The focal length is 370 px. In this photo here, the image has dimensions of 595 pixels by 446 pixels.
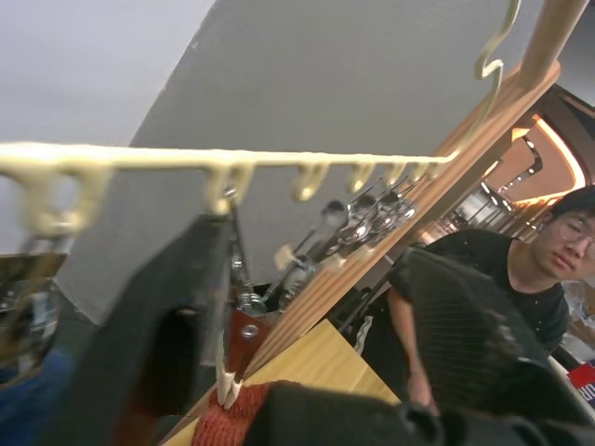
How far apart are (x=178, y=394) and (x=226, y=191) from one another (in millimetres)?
48

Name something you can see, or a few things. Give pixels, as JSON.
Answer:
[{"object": "person", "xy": [526, 302]}]

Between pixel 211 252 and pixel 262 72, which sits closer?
pixel 211 252

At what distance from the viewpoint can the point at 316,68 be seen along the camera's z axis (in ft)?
2.273

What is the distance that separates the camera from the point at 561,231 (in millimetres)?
804

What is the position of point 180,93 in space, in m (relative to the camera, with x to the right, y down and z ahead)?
(-0.264, -0.291, 0.825)

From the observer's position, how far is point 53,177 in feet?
0.281

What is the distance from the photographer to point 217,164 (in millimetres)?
91

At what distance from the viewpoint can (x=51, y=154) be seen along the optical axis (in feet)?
0.266

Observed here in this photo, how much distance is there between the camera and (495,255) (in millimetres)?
898

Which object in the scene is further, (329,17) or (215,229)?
(329,17)

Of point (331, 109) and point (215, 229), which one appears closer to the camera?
point (215, 229)

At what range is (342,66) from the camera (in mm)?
661

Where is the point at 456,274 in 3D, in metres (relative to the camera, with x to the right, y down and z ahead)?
(0.037, 0.012, 0.086)

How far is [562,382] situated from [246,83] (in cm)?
79.4

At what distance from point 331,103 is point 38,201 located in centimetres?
66.0

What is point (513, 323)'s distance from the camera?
0.069m
